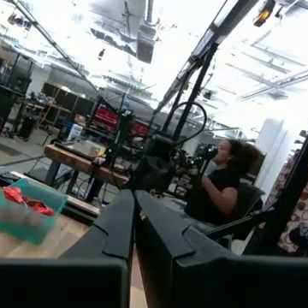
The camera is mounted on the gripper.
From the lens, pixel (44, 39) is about 518 cm away.
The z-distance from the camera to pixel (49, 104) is 528 cm.
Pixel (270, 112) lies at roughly 529 cm from the camera.
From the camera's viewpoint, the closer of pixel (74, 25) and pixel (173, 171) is pixel (173, 171).
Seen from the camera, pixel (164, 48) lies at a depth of 518 cm.
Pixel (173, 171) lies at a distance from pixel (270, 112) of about 516 cm.
